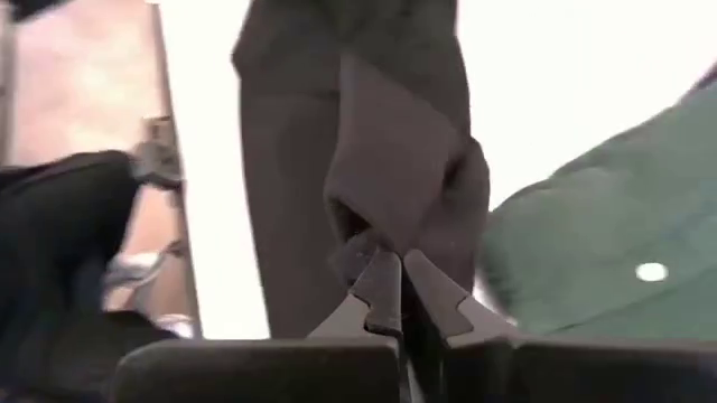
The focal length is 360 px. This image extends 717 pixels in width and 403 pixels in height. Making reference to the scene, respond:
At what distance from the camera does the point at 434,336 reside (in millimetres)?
66

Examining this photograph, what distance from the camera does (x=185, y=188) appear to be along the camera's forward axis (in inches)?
16.84

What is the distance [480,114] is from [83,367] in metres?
0.812

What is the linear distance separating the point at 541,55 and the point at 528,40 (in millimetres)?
23

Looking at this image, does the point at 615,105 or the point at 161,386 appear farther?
the point at 615,105

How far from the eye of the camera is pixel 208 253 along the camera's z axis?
39.1 cm

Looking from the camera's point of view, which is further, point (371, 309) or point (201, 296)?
point (201, 296)

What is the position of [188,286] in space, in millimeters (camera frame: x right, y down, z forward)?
(-182, 89, 383)

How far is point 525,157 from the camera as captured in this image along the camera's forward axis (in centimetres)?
34.0

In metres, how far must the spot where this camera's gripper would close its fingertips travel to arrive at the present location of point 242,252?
0.306

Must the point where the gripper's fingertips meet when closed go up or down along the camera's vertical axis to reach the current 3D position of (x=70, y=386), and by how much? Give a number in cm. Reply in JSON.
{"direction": "down", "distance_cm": 31.1}

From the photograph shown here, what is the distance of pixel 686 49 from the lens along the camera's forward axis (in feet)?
1.097

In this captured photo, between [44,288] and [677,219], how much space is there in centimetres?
95.0

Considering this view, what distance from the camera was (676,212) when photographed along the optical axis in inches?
8.70

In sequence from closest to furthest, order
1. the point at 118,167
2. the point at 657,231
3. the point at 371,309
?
1. the point at 371,309
2. the point at 657,231
3. the point at 118,167

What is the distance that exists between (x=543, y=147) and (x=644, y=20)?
167mm

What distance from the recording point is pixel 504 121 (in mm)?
357

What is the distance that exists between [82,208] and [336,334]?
92.0 cm

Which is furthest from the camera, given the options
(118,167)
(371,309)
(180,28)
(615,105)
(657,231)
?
(118,167)

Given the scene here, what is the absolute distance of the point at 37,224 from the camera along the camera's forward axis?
2.333 ft

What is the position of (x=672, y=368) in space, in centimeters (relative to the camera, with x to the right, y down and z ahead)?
(2.9, 1.5, 3.3)

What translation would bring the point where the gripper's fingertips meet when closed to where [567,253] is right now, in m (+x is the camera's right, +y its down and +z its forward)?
(0.126, 0.015, 0.127)

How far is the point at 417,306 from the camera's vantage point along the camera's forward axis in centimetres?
7.7

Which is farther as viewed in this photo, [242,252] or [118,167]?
[118,167]

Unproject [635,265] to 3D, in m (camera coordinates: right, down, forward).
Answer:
(0.172, 0.039, 0.223)

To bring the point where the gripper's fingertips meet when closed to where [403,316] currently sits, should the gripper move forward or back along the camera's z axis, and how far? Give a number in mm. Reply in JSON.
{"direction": "back", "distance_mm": 23}
